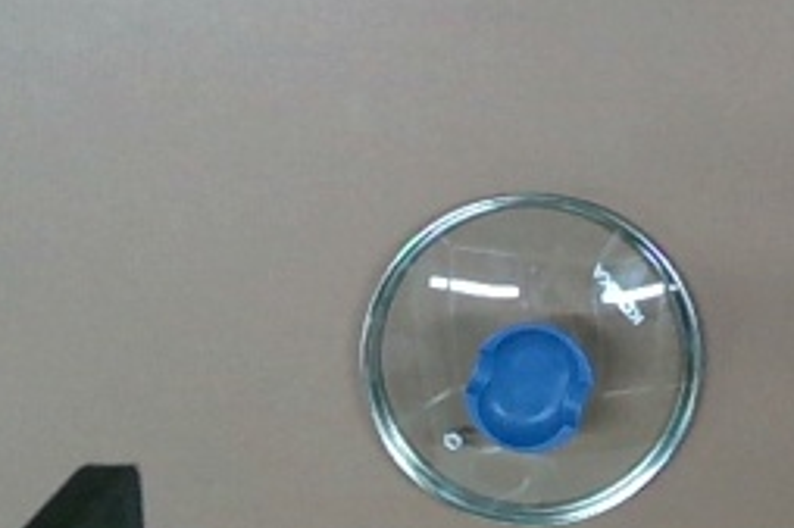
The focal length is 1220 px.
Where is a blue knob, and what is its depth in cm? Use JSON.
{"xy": [529, 385], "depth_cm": 55.7}
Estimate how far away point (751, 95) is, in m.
0.611
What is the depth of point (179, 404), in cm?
61.8
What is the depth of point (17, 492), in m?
0.620
